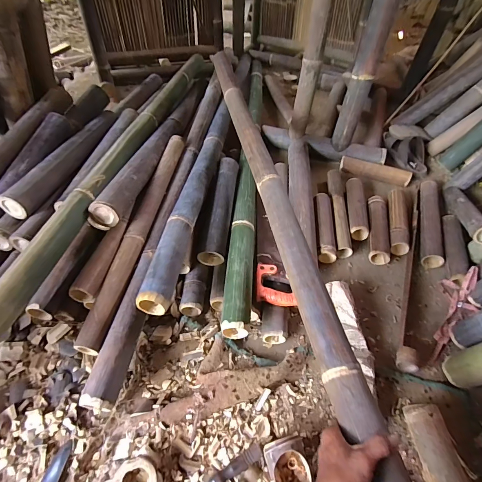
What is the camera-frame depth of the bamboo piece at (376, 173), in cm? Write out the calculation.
Edge pixels: (340, 162), (410, 180)
True size across the view ≈ 27.2 cm
Size in the image = √((410 − 340)² + (180 − 162)²) = 72 px
Focal length ≈ 310 px
Depth = focal length × true size / size in the image = 310 × 27.2 / 72 = 117.1 cm
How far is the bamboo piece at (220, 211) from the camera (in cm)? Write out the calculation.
Edge pixels: (234, 160), (207, 266)
True size across the view ≈ 33.2 cm
Size in the image = √((234 − 207)² + (266 − 160)²) = 109 px
Depth = focal length × true size / size in the image = 310 × 33.2 / 109 = 94.4 cm
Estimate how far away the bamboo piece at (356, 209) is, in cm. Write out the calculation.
Edge pixels: (354, 177), (360, 241)
True size across the view ≈ 21.2 cm
Size in the image = √((360 − 354)² + (241 − 177)²) = 64 px
Depth = focal length × true size / size in the image = 310 × 21.2 / 64 = 102.7 cm
